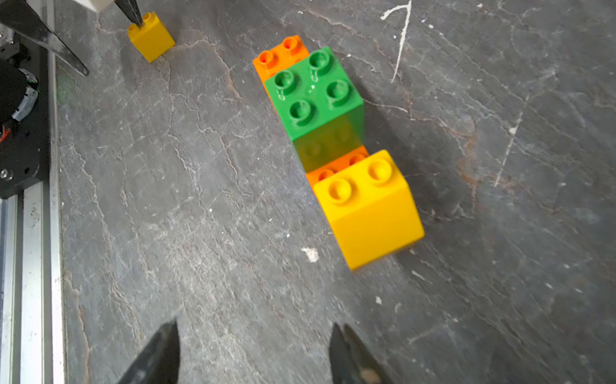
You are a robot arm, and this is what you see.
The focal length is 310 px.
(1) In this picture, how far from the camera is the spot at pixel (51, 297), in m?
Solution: around 0.227m
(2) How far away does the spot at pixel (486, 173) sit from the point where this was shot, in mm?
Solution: around 208mm
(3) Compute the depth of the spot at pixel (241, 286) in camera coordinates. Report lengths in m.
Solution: around 0.210m
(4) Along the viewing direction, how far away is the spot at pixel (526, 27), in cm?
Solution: around 22.8cm
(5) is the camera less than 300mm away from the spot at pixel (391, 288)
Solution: yes
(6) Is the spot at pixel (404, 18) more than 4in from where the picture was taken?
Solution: yes
